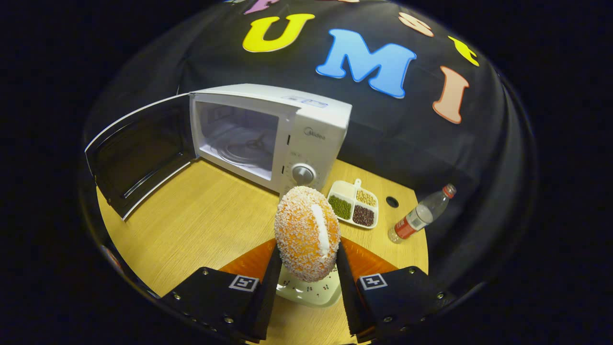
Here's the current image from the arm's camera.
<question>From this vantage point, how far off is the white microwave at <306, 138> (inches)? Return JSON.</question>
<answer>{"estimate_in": 8.7}</answer>
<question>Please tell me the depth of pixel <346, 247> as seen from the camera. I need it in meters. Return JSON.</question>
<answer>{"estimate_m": 0.115}</answer>
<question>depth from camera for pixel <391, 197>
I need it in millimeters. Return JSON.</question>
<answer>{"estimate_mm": 484}</answer>
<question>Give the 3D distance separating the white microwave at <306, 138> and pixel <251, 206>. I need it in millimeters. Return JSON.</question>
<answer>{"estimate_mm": 225}</answer>
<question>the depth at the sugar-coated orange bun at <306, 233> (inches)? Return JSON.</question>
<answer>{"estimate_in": 4.4}</answer>
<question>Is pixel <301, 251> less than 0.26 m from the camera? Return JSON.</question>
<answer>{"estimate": true}</answer>
